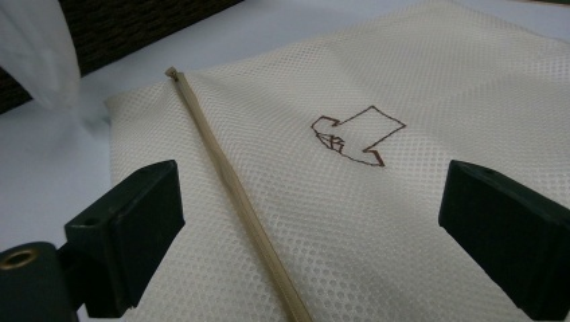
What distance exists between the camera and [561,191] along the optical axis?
0.163 metres

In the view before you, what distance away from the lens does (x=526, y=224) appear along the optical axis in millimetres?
66

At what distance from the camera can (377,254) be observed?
14.0 centimetres

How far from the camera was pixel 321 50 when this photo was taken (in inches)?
11.42

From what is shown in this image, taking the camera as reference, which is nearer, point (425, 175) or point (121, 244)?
point (121, 244)

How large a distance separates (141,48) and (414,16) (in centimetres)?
31.4

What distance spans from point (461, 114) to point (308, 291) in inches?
6.71

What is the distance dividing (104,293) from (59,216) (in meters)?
0.161

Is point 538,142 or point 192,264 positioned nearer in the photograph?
point 192,264

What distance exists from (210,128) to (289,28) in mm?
199

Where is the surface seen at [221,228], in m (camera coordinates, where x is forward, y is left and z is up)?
(0.158, 0.034, -0.037)

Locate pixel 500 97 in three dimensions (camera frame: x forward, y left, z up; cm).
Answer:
(21.9, -16.3, 4.8)

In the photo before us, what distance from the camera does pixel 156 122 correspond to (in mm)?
224

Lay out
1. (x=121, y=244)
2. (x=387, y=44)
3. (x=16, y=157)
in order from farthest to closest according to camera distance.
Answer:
1. (x=387, y=44)
2. (x=16, y=157)
3. (x=121, y=244)

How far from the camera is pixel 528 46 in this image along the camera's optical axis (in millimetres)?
254

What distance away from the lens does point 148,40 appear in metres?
0.344

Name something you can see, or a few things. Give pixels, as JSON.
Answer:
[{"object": "mesh bag", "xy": [377, 222]}, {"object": "tan zip band", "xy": [234, 201]}]

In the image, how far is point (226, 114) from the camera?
0.205 m
